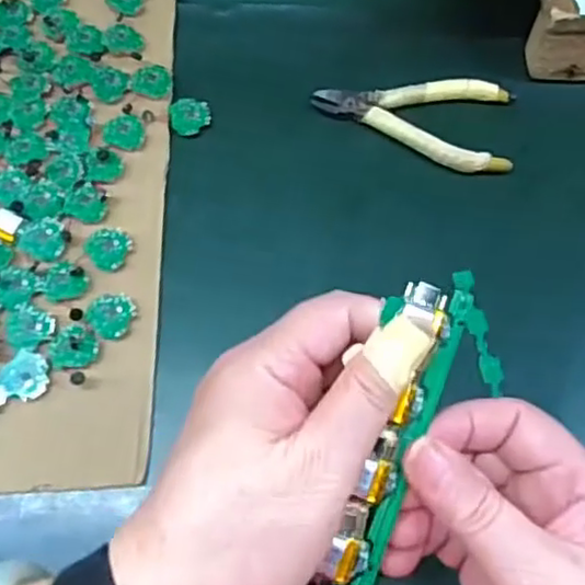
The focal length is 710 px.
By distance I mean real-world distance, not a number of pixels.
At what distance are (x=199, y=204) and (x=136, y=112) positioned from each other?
7.2cm

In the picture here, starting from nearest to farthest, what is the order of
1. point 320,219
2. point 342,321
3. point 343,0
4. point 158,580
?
point 158,580, point 342,321, point 320,219, point 343,0

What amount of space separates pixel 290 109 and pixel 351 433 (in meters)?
0.26

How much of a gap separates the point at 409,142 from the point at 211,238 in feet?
0.44

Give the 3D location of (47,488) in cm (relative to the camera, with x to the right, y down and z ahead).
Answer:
(-12.1, 9.6, 37.8)

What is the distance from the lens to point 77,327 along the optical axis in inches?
15.50

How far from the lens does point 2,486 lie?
1.236 ft

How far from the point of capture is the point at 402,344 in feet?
0.80

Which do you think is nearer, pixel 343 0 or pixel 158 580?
pixel 158 580

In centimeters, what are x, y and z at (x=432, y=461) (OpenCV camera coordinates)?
(4.8, 5.8, 24.8)

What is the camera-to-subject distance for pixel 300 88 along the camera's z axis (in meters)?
0.45

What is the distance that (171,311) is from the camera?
405 mm

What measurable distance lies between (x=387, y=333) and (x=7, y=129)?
0.30 m

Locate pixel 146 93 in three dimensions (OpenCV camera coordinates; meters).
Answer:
(-0.092, -0.125, 0.444)

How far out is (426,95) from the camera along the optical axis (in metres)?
0.44

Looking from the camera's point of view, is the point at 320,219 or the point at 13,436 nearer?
the point at 13,436

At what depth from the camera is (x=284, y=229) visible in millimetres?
427

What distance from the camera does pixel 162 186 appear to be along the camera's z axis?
428mm

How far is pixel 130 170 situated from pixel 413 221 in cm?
17.2

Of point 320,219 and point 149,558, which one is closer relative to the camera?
point 149,558

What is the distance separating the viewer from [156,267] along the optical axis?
412 mm

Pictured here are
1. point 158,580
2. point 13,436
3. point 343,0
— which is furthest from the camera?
point 343,0

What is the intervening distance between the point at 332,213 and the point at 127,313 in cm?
13.1
